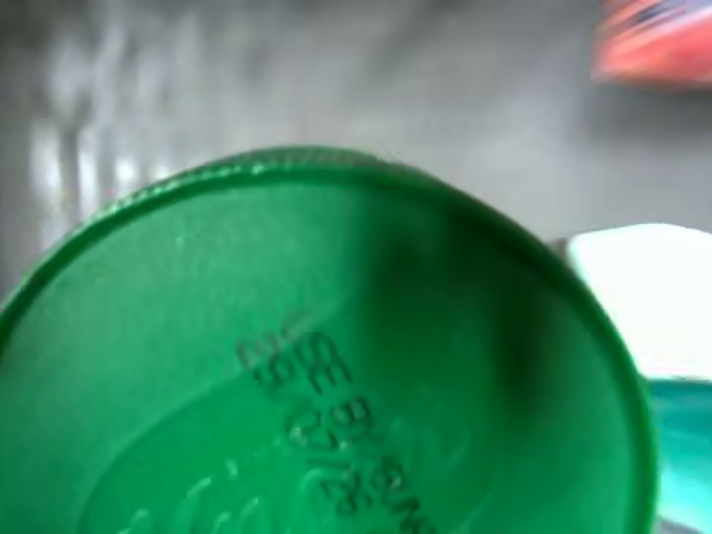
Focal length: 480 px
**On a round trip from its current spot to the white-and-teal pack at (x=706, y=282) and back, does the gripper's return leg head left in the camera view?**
yes

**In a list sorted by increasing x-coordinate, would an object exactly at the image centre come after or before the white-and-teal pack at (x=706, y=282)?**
before

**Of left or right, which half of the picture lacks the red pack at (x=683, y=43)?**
left

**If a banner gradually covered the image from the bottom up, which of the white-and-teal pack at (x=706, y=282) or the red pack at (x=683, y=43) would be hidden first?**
the white-and-teal pack

